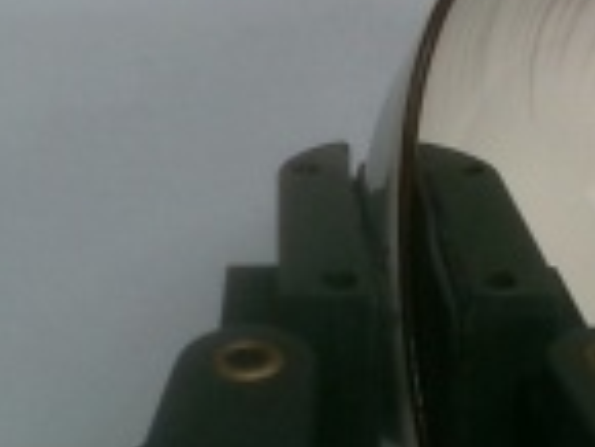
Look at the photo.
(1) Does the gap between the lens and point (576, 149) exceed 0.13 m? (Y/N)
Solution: Y.
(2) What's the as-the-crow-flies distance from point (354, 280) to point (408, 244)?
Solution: 0.010 m.
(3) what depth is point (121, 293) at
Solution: 0.187 m.
